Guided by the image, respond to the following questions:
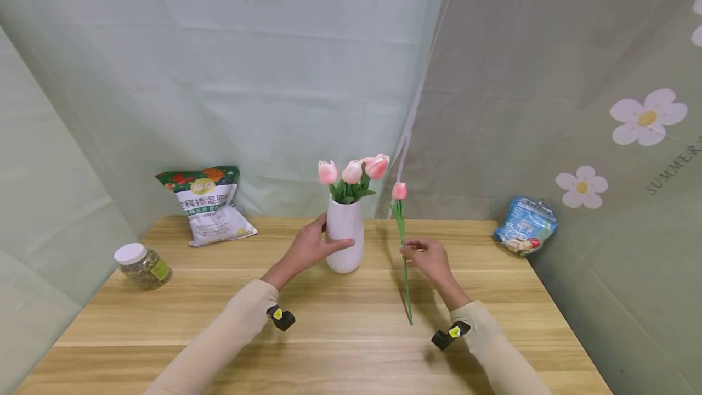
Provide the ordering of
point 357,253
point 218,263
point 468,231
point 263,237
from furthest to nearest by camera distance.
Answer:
point 468,231 > point 263,237 > point 218,263 > point 357,253

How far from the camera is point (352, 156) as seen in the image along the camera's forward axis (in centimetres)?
61.0

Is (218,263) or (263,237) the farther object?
(263,237)

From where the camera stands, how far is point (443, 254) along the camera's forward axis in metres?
0.53

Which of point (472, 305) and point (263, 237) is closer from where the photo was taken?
point (472, 305)

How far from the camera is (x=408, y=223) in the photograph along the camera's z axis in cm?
76.0

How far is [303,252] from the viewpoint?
46.0 centimetres

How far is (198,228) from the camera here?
612 millimetres

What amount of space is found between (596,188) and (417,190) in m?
0.38

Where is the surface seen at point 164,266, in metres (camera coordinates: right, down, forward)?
(-0.422, 0.163, 0.553)

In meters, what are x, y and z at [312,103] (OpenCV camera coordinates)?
(-0.101, -0.213, 0.527)

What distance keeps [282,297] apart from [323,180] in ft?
1.08

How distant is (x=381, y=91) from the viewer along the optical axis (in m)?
0.52

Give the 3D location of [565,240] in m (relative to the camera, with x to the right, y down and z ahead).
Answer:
(0.504, 0.118, 0.640)

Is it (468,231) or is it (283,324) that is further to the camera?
(468,231)

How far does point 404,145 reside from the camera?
60.5 centimetres

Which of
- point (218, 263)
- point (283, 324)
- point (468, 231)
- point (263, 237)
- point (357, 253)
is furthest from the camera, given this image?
point (468, 231)

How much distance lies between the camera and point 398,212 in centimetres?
59.3

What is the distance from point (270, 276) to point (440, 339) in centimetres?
31.7

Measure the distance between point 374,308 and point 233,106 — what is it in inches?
21.85

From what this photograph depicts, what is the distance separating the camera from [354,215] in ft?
1.57

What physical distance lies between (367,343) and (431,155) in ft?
1.55

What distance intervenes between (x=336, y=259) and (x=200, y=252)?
1.163 feet
